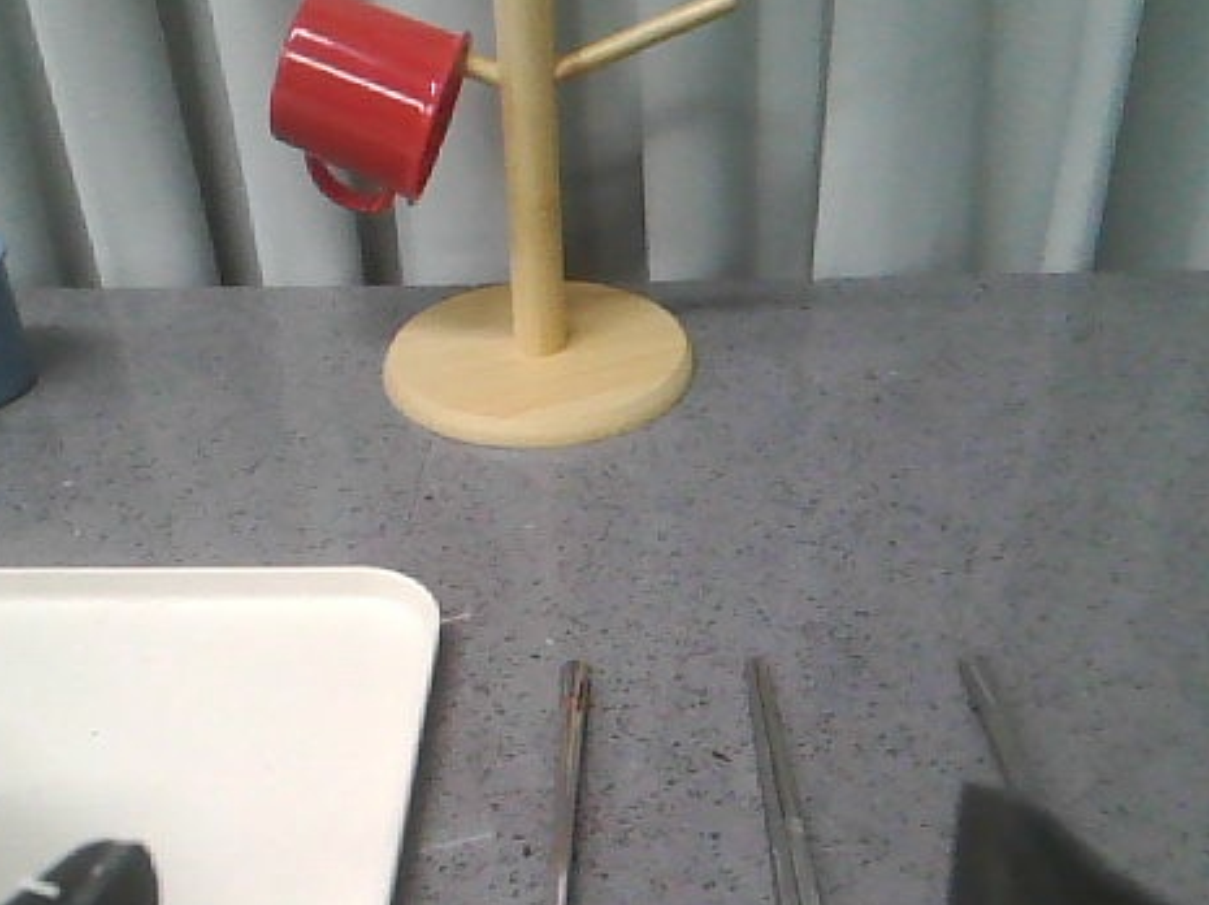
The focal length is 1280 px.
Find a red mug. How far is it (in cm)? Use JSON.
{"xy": [365, 94], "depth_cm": 51.5}
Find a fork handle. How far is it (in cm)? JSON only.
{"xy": [578, 680], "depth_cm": 44.0}
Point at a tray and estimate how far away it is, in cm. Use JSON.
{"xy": [224, 719], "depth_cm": 43.2}
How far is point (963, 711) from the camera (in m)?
0.422
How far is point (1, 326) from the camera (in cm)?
60.3
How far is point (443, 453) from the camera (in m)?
0.563
